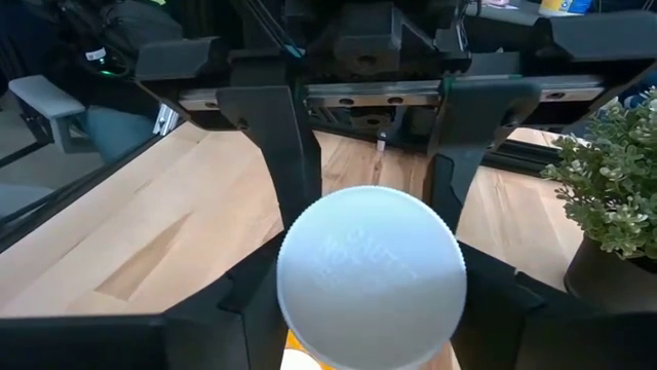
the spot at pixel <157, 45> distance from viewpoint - 131 millimetres.
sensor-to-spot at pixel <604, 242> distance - 244 millimetres.
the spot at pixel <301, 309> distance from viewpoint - 79 millimetres.
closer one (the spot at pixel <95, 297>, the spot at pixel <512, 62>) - The spot at pixel <512, 62>.
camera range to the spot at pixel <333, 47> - 127 millimetres.
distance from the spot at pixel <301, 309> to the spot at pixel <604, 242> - 264 millimetres.
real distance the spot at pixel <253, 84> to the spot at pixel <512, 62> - 98 millimetres.
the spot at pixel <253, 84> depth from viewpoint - 121 millimetres.
